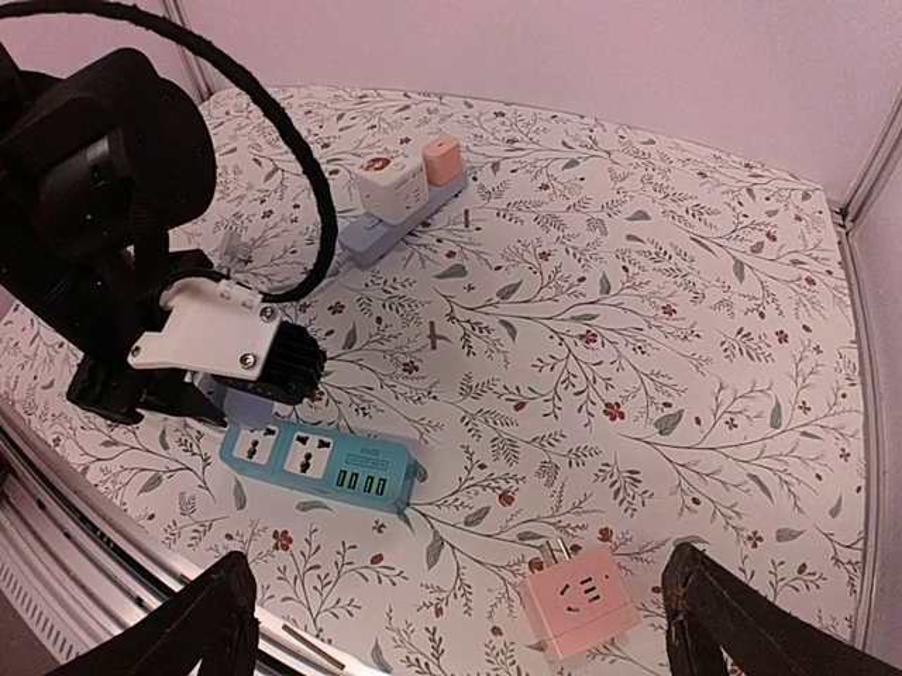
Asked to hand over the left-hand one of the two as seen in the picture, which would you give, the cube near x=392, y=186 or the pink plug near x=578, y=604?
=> The cube.
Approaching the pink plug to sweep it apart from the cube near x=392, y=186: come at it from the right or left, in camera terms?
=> Left.
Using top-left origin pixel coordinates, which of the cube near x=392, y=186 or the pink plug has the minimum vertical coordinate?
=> The cube.
